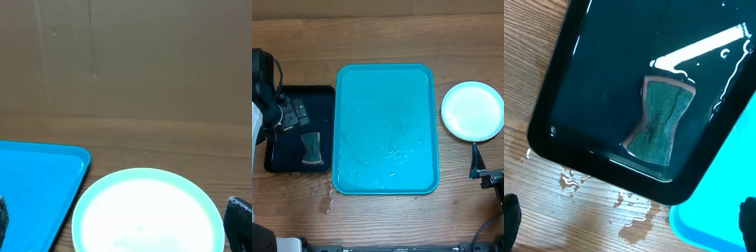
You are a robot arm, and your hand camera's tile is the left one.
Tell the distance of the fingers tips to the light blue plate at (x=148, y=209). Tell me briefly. From the end effector fingertips to the light blue plate at (x=148, y=209) it is 0.250 metres.
